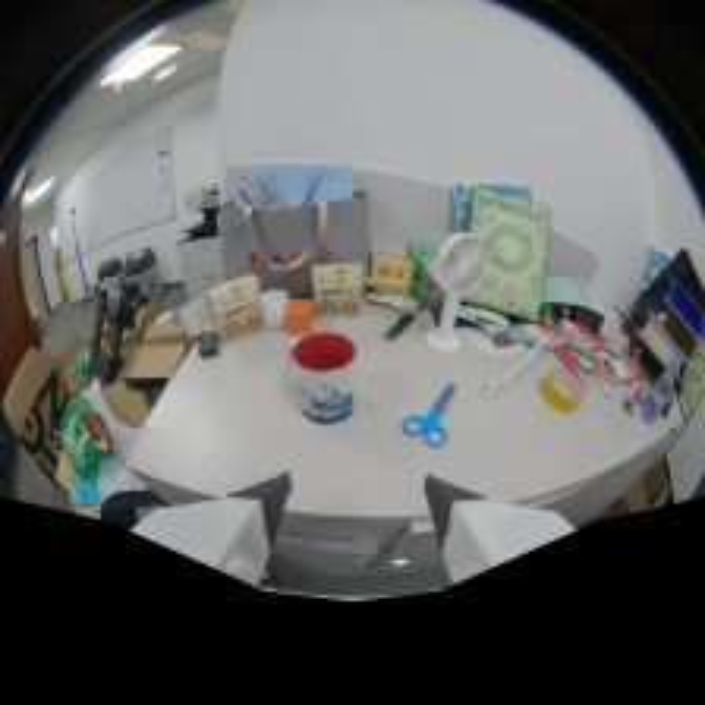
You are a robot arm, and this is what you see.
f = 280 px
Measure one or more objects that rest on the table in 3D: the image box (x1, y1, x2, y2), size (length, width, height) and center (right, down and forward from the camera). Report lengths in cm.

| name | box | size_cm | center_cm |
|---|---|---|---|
| white mug | [286, 334, 356, 425] | [8.6, 8.4, 9.3] | [-4.0, 3.6, 36.1] |

